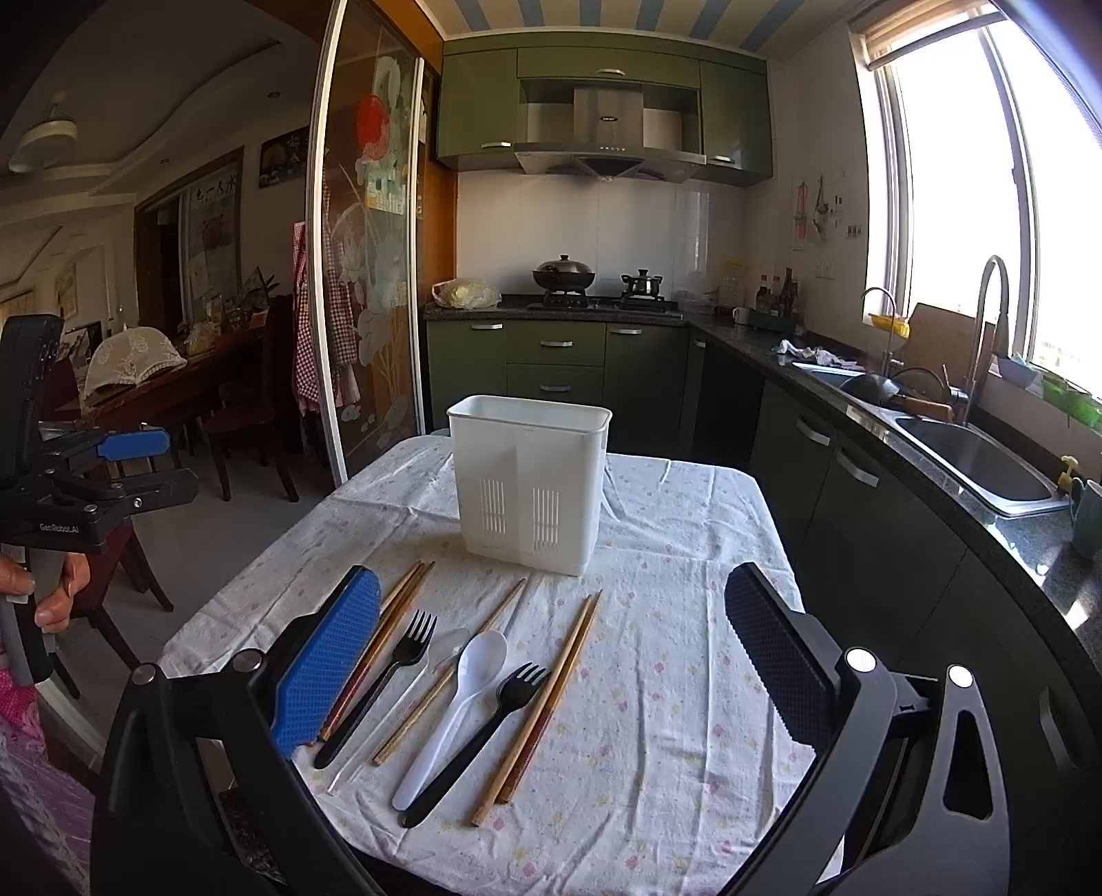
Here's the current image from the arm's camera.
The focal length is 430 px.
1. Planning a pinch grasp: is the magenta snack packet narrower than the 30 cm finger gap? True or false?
I can't see the magenta snack packet here.
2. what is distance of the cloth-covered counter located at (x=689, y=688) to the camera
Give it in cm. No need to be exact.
29 cm
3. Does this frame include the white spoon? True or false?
true
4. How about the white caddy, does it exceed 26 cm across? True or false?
false
